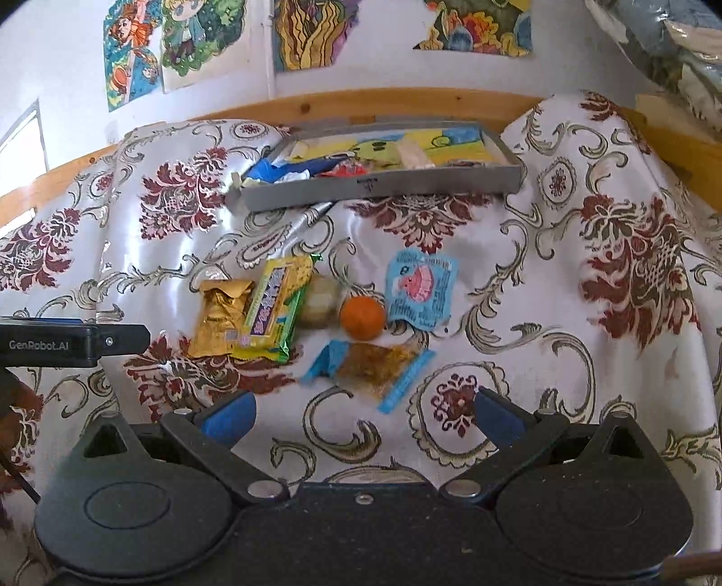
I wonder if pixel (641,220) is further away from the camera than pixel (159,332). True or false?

false

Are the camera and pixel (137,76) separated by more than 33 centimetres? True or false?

true

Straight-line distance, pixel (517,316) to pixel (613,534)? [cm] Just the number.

24.5

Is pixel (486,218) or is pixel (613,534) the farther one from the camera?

pixel (486,218)

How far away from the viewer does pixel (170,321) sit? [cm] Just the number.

30.4

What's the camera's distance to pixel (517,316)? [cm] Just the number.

26.1

